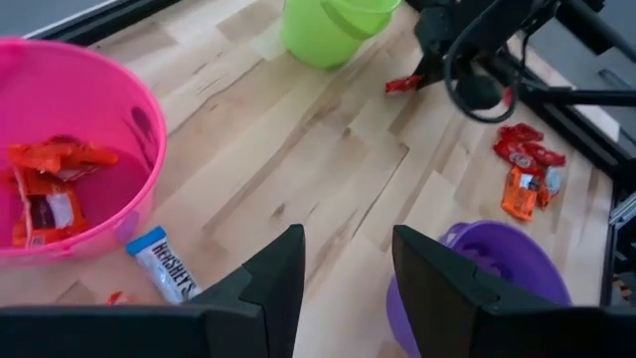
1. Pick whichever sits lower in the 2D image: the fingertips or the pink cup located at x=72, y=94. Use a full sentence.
The fingertips are lower in the 2D image.
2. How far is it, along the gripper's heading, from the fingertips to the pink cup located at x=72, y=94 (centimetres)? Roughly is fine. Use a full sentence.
The gripper's remaining advance to be level with the pink cup located at x=72, y=94 is 16 cm.
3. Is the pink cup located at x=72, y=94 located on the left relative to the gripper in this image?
yes
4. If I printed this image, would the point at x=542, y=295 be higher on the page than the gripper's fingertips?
No.
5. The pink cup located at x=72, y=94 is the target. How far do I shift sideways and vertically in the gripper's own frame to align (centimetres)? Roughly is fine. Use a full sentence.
The gripper should go 20 cm to the left and 3 cm up.
